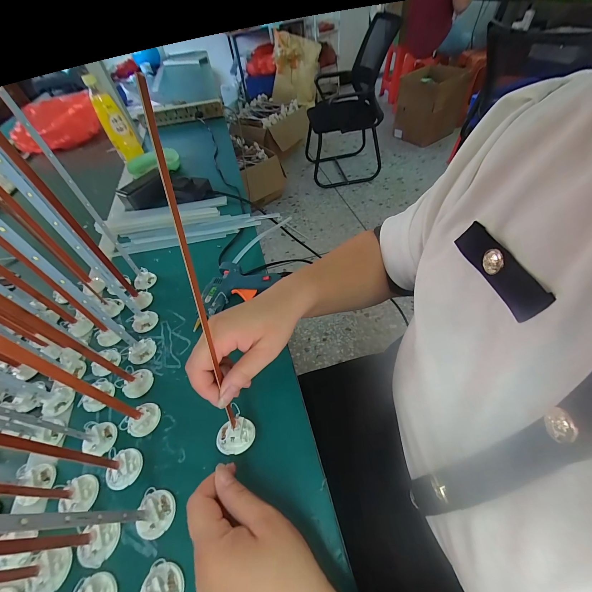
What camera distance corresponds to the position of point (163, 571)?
24.5cm

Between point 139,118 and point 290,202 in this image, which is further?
point 290,202

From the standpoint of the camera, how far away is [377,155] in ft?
6.385

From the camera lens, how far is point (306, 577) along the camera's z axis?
0.584 feet

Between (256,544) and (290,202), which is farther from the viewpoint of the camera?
(290,202)

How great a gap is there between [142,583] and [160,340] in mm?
263

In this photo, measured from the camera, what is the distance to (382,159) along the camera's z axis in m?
1.992

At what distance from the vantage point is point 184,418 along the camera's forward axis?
33.8 centimetres

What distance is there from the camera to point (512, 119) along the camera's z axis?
206 millimetres

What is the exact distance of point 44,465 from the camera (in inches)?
12.34

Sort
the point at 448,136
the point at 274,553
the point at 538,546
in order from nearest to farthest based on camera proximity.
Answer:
the point at 538,546, the point at 274,553, the point at 448,136

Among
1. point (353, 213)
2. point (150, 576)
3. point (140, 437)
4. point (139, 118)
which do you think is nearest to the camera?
point (150, 576)

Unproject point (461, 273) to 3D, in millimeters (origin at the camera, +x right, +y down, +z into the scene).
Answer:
(127, -17, 208)

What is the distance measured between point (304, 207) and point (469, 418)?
1.776 m

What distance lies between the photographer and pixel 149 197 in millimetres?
641

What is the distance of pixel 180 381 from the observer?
0.371 metres

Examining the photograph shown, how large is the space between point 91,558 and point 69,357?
0.252 meters

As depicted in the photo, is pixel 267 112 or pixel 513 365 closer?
pixel 513 365

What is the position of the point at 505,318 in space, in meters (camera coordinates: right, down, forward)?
(0.137, 0.014, 0.176)

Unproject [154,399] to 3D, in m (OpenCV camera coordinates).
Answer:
(-0.186, 0.135, 0.354)

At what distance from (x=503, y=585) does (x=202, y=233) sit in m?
0.584

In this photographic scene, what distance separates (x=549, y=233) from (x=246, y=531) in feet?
0.946

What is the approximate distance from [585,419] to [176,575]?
0.338m
